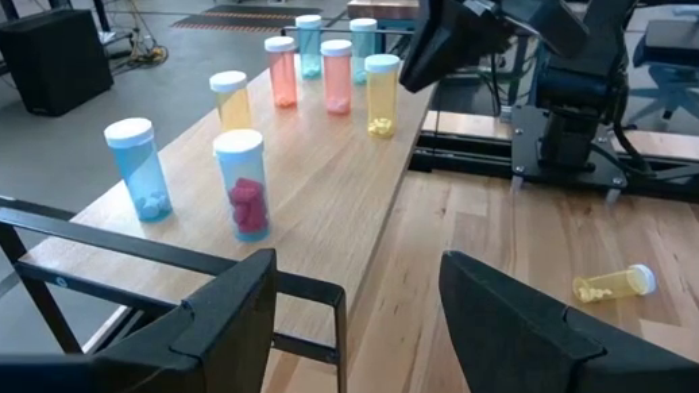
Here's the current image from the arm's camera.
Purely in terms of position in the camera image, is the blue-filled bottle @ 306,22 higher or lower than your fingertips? Higher
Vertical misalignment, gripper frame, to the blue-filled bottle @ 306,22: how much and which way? 6.9cm up
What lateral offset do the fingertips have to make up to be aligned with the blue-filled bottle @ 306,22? 3.2cm left
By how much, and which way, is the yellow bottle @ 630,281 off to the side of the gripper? 25.8cm right
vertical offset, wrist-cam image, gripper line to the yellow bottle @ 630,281 14.7cm down
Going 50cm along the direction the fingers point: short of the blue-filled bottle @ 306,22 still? No
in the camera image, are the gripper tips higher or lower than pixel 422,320 Higher
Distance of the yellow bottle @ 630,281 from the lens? 38.3cm
